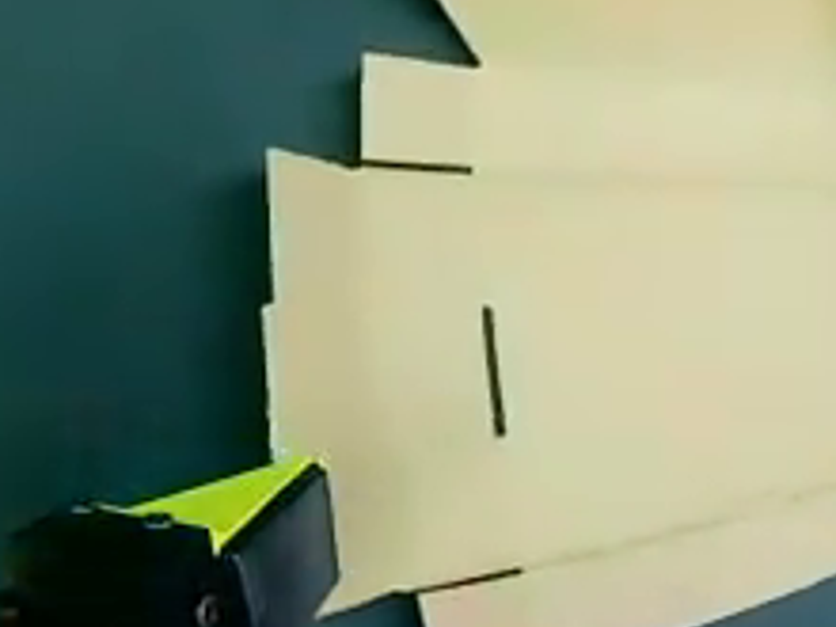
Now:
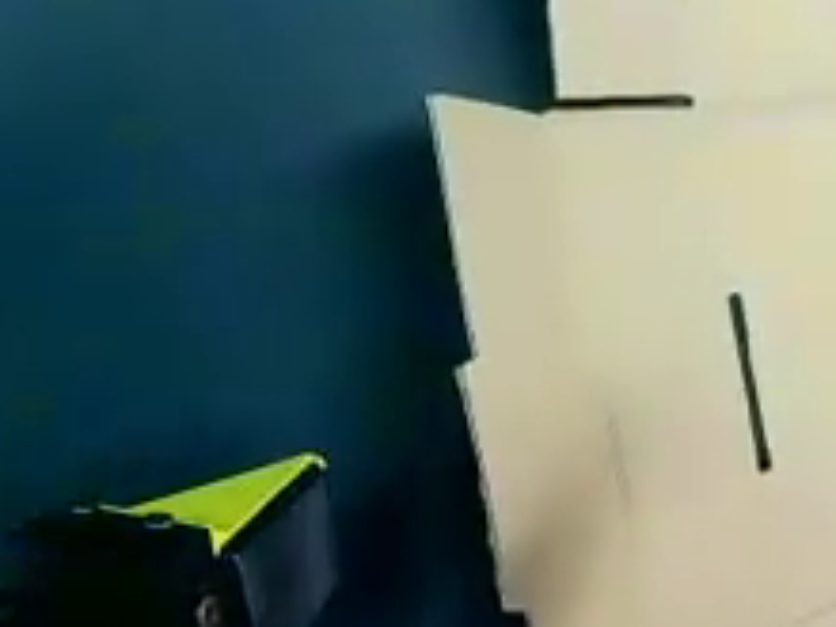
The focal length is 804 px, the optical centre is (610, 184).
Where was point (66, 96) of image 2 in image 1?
[57, 128]
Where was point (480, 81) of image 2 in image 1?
[308, 142]
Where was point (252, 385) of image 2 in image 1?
[149, 322]
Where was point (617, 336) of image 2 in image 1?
[394, 326]
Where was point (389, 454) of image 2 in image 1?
[229, 380]
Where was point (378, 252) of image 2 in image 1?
[239, 249]
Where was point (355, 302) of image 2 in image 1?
[220, 279]
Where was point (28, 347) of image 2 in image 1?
[14, 280]
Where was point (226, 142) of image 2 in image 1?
[153, 169]
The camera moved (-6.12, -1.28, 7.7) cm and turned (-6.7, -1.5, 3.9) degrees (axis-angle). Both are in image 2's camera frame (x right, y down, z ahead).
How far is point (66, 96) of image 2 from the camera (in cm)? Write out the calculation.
Same point in image 1: (57, 128)
Lens distortion: too large to triangulate
Estimated depth ≈ 13.0 cm
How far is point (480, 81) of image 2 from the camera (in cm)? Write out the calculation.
Same point in image 1: (308, 142)
Lens distortion: too large to triangulate
Estimated depth ≈ 17.2 cm
